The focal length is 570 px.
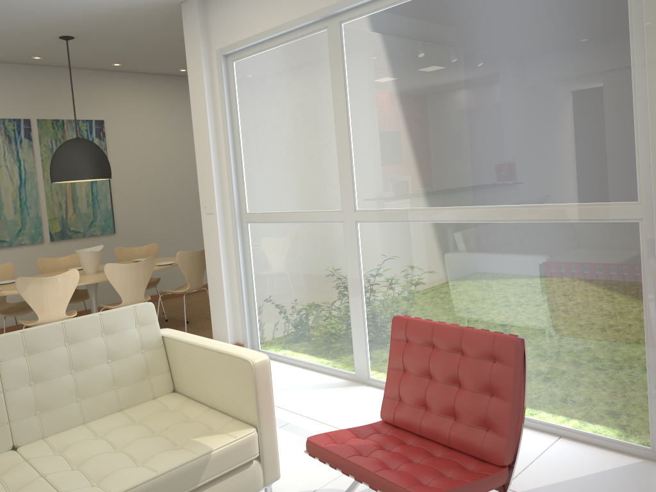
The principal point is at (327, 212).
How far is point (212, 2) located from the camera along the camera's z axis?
16.1 ft

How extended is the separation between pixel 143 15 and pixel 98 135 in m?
2.55

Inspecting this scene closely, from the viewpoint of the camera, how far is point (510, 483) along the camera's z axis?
222 centimetres

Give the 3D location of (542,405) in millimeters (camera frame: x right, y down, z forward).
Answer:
(1205, 1084, 3179)

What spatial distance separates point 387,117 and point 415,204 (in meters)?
0.61

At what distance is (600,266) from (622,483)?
101 cm

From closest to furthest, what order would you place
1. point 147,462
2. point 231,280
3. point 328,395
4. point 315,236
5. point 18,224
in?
point 147,462 < point 328,395 < point 315,236 < point 231,280 < point 18,224

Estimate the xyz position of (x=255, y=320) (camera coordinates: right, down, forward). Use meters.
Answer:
(-0.64, 0.96, 5.02)

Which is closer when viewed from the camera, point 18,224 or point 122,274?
point 122,274

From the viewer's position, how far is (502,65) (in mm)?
3147

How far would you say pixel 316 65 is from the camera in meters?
4.18

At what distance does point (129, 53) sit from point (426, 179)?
468 centimetres

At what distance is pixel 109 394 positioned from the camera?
9.19 feet

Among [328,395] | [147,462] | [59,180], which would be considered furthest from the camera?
[59,180]

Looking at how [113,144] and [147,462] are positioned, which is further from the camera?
[113,144]

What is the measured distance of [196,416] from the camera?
8.91 feet

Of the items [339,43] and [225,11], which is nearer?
[339,43]

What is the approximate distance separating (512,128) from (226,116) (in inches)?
104

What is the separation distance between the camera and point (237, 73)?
15.9 feet

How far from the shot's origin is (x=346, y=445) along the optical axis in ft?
7.82

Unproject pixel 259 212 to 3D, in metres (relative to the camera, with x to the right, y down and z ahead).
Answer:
(-0.58, 0.00, 4.83)

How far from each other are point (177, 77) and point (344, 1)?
5.02 meters

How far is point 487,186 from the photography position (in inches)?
129
